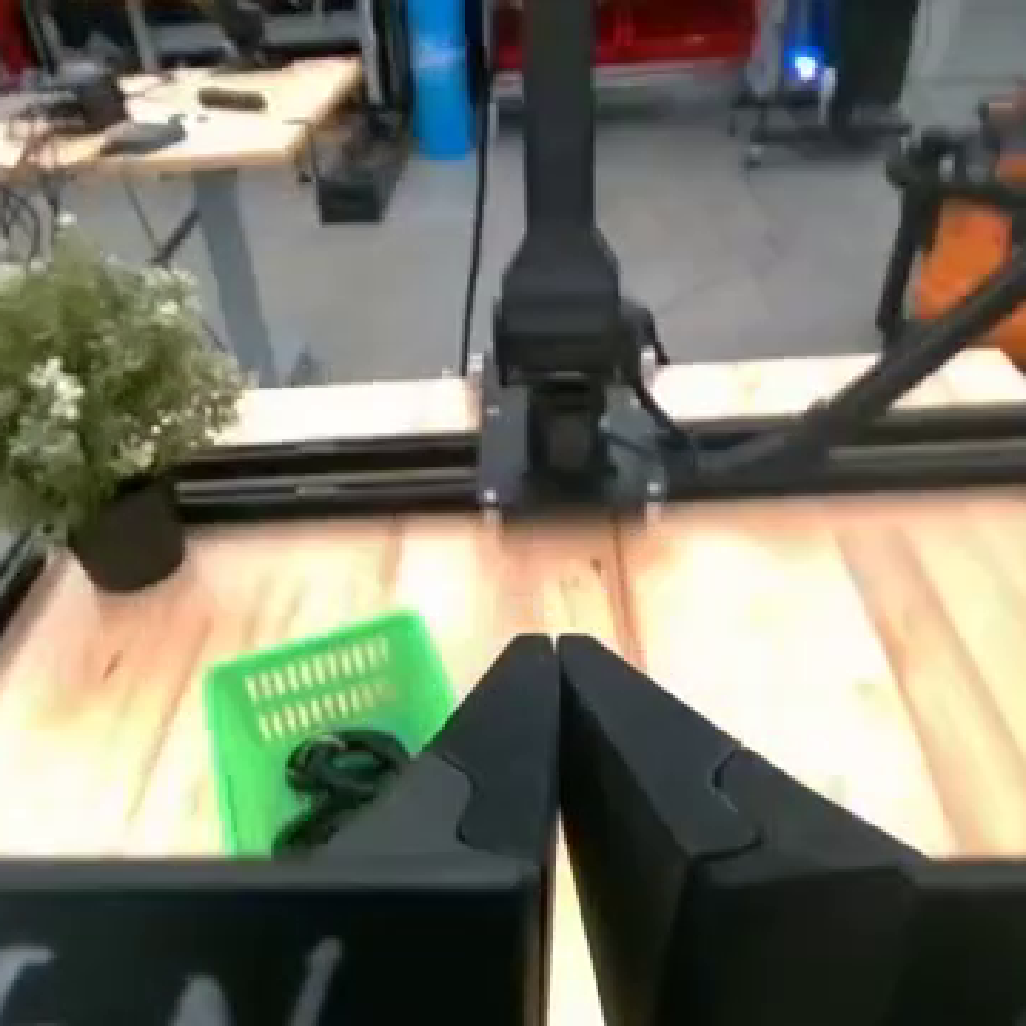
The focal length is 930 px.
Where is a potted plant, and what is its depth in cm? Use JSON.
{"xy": [61, 383], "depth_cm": 47.1}
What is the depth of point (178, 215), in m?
3.072
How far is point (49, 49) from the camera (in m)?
3.725
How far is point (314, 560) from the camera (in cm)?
61.9
